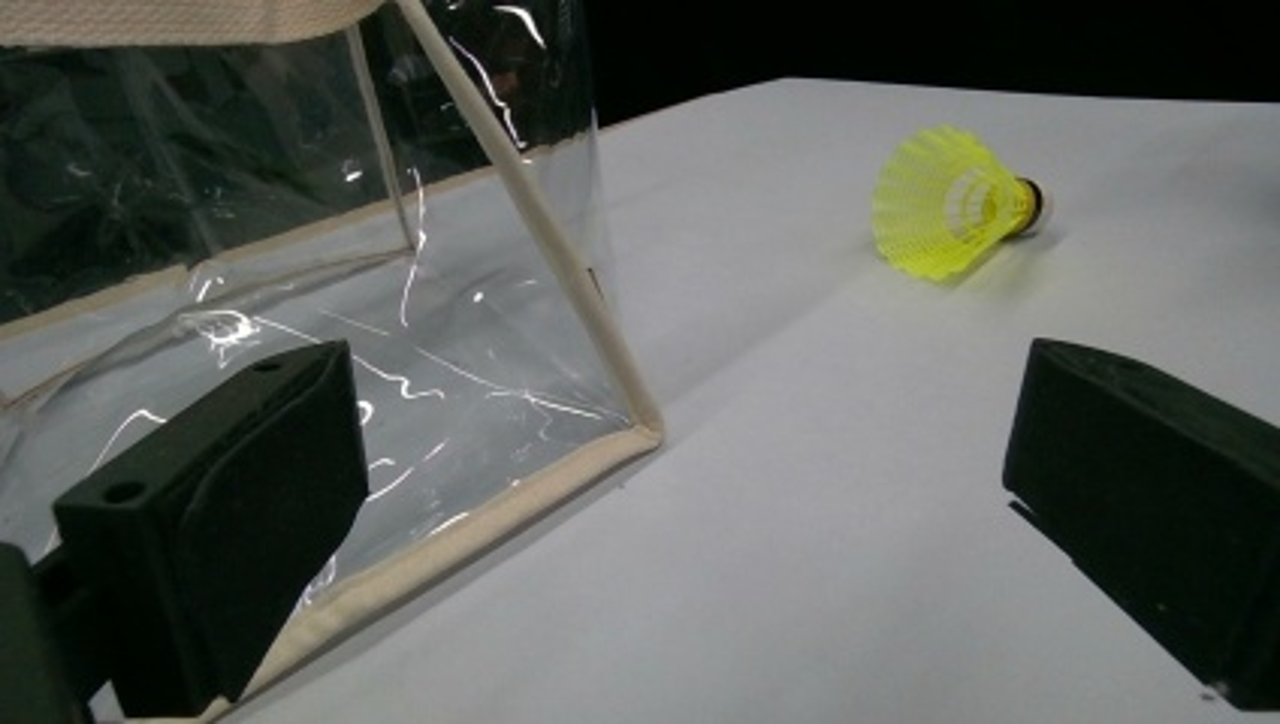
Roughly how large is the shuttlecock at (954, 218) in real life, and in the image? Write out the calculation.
Real span ~ 6.3 cm
Edges: (891, 156), (990, 254)
Span in the image = sqrt((990 - 891)**2 + (254 - 156)**2) = 139 px
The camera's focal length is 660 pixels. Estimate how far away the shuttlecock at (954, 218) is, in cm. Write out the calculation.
Depth = focal length * real span / span in the image = 660 * 6.3 / 139 = 29.9 cm
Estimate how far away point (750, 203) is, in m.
0.40
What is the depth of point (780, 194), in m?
0.40
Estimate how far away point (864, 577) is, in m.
0.16
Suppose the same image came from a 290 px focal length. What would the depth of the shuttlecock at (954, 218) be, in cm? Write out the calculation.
Depth = focal length * real span / span in the image = 290 * 6.3 / 139 = 13.1 cm
